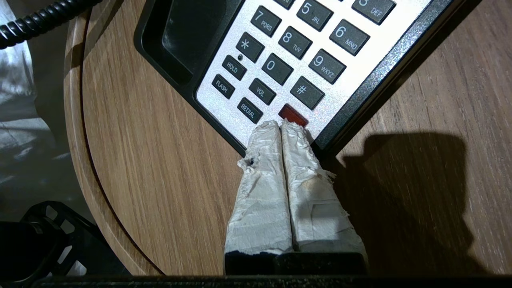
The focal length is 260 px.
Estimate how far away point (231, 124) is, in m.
0.156
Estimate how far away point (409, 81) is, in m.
0.140
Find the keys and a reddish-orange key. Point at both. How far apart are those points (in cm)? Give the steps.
Keys: pixel (276, 68), depth ≈ 13.8 cm
Reddish-orange key: pixel (293, 114), depth ≈ 13.6 cm
Gap in the image plane ≈ 2.6 cm
Depth gap = 13.8 - 13.6 = 0.2 cm
Straight-line distance = √(gap in the image plane² + depth gap²) = √(2.6² + 0.2²) = 2.6 cm
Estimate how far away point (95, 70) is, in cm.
24.9
